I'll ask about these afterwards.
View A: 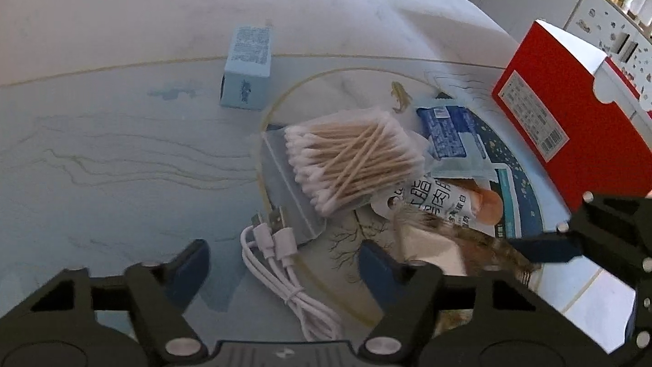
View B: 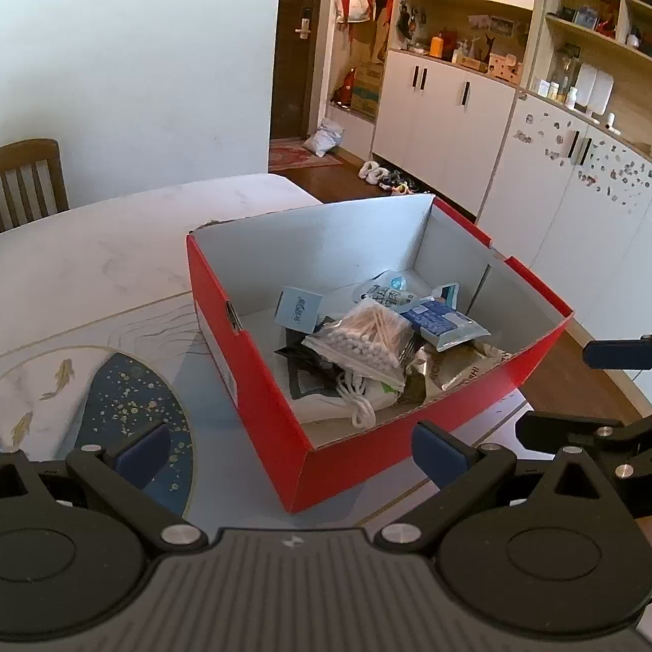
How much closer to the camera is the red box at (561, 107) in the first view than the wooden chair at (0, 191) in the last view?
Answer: 563 mm
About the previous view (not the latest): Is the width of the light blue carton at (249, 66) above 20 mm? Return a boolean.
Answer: true
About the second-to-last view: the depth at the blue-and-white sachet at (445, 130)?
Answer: 241 mm
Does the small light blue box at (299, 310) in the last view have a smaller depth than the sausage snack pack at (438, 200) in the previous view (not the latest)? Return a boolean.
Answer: false
